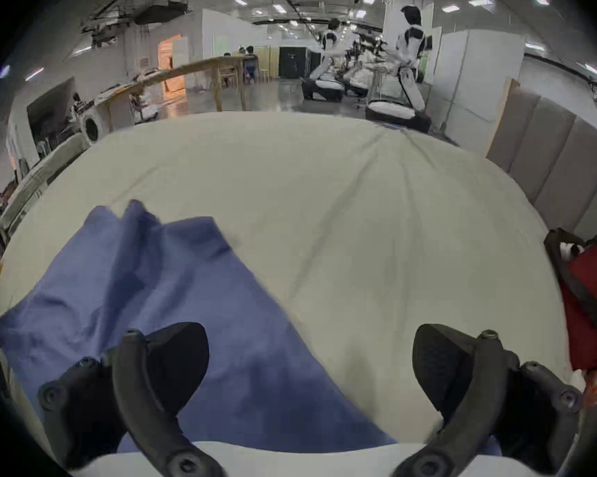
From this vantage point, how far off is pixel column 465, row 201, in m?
About 0.265 metres
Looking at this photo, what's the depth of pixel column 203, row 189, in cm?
About 26.4 centimetres
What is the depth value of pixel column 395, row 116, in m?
About 1.505 metres
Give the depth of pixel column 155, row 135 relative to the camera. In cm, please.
About 49.4 centimetres
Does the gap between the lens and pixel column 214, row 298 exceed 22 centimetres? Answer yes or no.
No
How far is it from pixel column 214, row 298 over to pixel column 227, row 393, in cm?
About 7.8 centimetres
